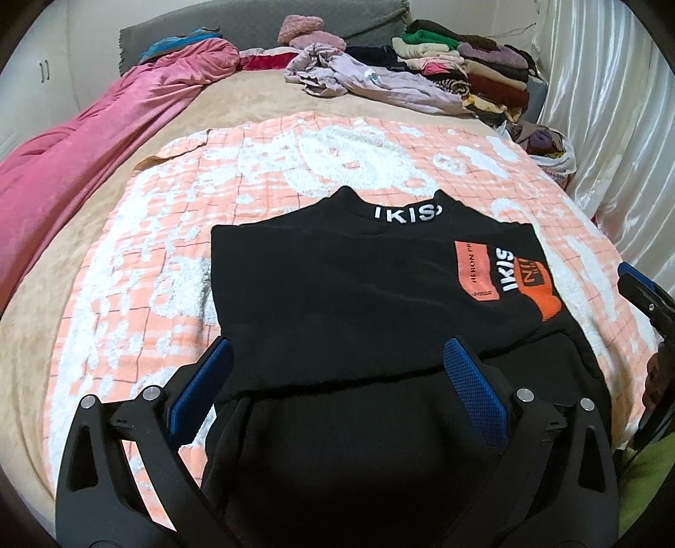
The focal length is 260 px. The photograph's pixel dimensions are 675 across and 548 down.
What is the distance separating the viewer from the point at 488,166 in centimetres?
44.5

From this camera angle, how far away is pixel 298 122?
47.6cm

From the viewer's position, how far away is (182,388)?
6.8 cm

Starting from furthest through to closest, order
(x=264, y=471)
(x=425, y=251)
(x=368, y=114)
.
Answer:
1. (x=368, y=114)
2. (x=425, y=251)
3. (x=264, y=471)

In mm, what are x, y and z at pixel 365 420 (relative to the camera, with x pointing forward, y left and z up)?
(154, -20, -103)

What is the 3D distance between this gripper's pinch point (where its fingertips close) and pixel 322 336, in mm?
50

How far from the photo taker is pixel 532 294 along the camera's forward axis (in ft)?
0.709

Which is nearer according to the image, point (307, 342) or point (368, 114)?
point (307, 342)

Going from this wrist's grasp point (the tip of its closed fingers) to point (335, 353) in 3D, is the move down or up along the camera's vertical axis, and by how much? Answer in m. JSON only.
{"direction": "down", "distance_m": 0.022}

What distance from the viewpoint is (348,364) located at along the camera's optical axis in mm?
164

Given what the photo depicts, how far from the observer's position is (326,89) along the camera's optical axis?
25.64 inches

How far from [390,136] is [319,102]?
304 mm

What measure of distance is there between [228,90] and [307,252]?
3.153ft

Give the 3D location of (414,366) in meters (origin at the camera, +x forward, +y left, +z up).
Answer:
(0.170, -0.055, -0.069)

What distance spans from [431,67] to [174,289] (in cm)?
169.6

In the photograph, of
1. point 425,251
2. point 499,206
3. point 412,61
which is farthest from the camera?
point 412,61

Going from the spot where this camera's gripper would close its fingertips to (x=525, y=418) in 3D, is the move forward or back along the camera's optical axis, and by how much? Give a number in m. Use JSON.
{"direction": "back", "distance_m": 0.081}

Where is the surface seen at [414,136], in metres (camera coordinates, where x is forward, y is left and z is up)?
(0.494, -0.168, 0.287)

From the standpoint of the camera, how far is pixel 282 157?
0.386m

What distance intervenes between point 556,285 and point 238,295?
1.227 feet

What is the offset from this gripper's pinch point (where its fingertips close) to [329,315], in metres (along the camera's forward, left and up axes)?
(0.061, 0.005, 0.000)

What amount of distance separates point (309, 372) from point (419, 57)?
70.57 inches

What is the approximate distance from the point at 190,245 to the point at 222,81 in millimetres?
1186

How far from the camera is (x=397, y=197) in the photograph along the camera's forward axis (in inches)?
13.19

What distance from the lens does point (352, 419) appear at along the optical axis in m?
0.154

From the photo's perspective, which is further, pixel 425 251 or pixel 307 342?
pixel 425 251

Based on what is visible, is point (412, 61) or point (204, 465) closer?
point (204, 465)
